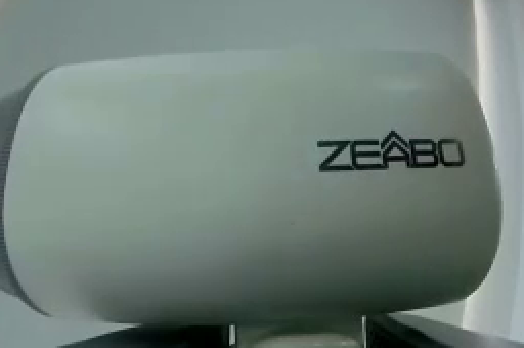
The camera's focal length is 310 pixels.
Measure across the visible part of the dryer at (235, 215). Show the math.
Actual size: about 6.4 cm
Opposite edges: (228, 51), (241, 321)
Size in the image = sqrt((241 - 228)^2 + (321 - 51)^2) = 270 px
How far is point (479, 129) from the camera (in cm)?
6.8
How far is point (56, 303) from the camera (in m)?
0.061
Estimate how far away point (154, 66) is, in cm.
6.8
